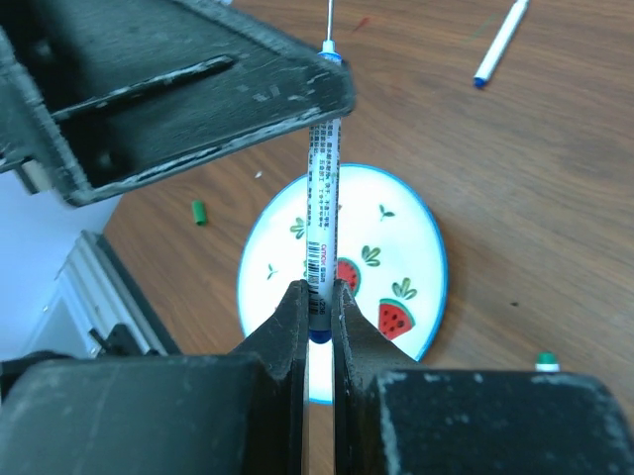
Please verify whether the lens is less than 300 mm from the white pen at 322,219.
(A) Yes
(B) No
A
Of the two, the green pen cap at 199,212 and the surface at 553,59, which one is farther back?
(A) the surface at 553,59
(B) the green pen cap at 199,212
B
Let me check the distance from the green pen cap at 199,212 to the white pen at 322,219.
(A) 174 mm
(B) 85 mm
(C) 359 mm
C
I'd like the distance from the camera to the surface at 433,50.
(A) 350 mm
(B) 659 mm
A
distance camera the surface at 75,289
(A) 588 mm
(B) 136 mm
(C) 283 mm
A
